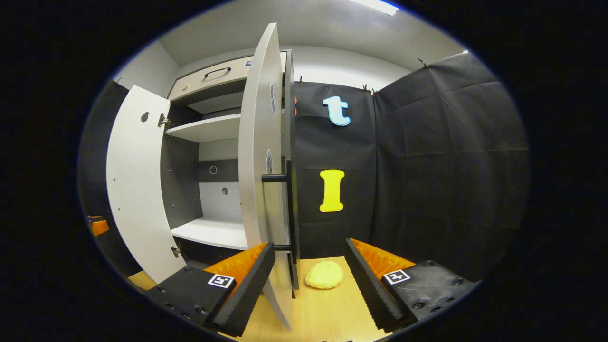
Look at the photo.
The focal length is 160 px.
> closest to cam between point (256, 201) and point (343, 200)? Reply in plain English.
The closer one is point (256, 201).
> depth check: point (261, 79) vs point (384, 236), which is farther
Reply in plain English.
It's point (384, 236).
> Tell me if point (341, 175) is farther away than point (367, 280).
Yes
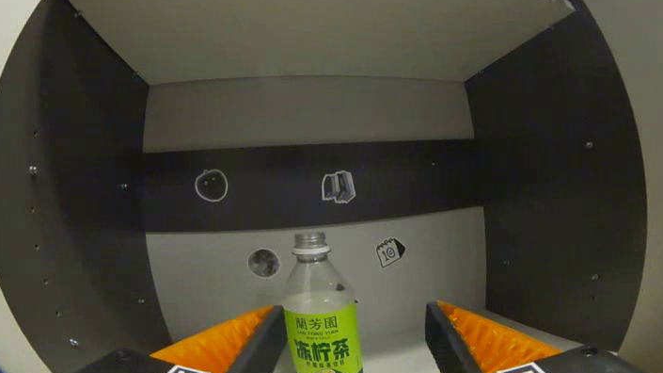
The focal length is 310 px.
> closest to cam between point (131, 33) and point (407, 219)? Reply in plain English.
The closer one is point (131, 33).
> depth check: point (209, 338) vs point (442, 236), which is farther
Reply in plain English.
It's point (442, 236).
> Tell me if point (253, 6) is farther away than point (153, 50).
No
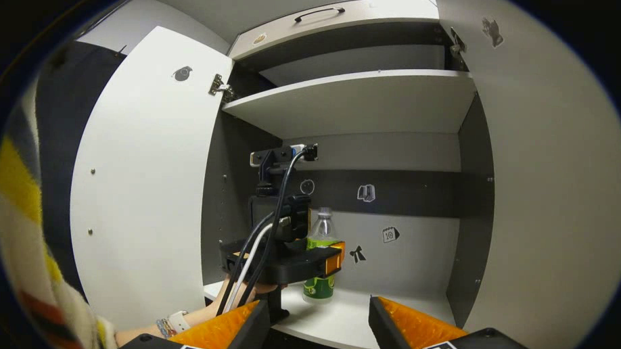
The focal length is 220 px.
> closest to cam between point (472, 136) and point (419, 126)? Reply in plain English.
The closer one is point (472, 136).
